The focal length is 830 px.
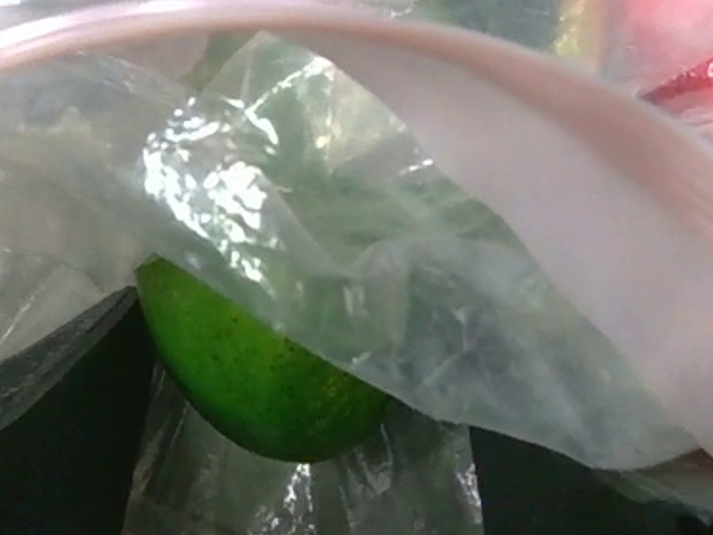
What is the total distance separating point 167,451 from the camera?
0.15m

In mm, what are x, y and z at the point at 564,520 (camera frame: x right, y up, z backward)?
(18, -22, -74)

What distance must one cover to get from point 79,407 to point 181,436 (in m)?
0.05

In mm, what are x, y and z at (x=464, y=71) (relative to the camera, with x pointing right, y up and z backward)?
(10, 17, -72)

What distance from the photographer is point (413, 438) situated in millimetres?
148

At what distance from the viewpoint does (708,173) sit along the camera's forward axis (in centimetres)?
7.0

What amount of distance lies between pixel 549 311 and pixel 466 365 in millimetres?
11

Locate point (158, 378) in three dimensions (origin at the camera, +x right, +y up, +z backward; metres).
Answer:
(-0.035, -0.019, -0.147)

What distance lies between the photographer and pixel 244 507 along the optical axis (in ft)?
0.47

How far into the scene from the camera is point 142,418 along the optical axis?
5.05 inches

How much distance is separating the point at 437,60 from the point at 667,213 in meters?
0.02

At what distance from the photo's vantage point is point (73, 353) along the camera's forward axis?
10.7 centimetres

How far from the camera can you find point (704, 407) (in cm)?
7.6

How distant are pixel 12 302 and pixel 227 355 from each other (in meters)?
0.07

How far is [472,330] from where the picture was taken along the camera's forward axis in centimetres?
8.4

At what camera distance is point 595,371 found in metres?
0.08
